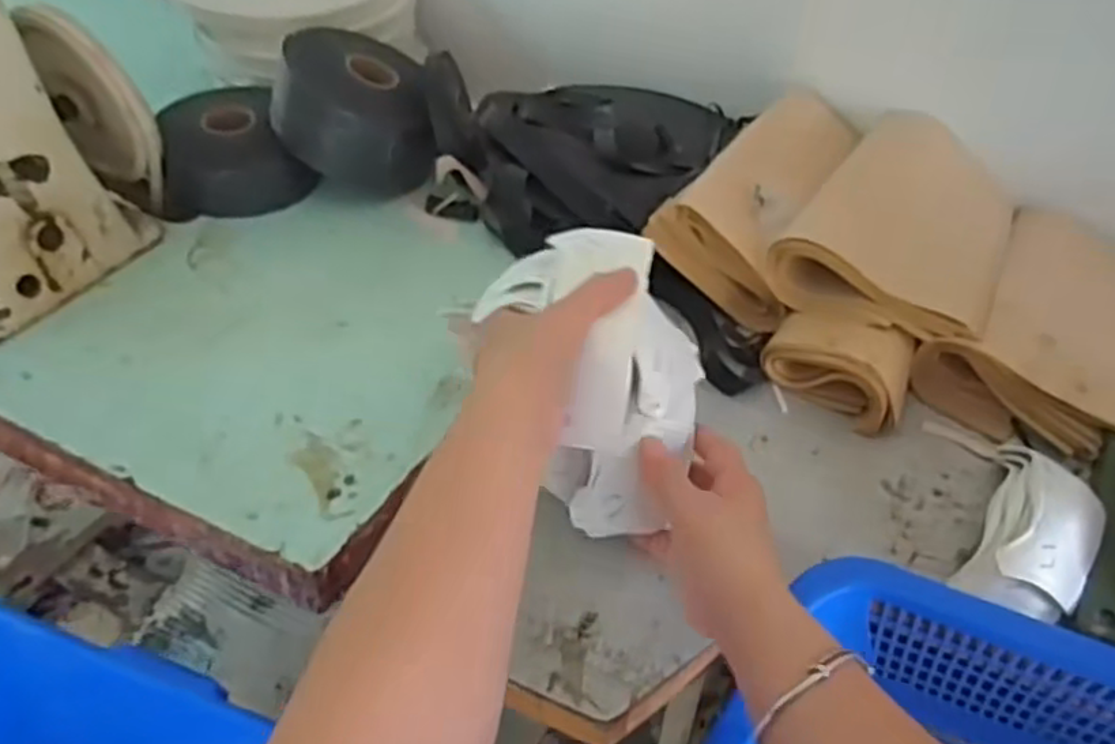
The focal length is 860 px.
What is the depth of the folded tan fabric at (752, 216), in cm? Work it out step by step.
Endpoints: (847, 120), (698, 290)
Physical size ≈ 18.5 cm
Apparent size = √((847 - 698)² + (290 - 120)²) = 226 px
Depth = focal length · physical size / apparent size = 860 · 18.5 / 226 = 70.4 cm
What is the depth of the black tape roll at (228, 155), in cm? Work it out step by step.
Endpoints: (162, 174), (316, 175)
Physical size ≈ 13.0 cm
Apparent size = √((316 - 162)² + (175 - 174)²) = 154 px
Depth = focal length · physical size / apparent size = 860 · 13.0 / 154 = 72.6 cm
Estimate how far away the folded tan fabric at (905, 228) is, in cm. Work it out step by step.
Endpoints: (770, 249), (991, 304)
Physical size ≈ 17.7 cm
Apparent size = √((991 - 770)² + (304 - 249)²) = 228 px
Depth = focal length · physical size / apparent size = 860 · 17.7 / 228 = 66.8 cm
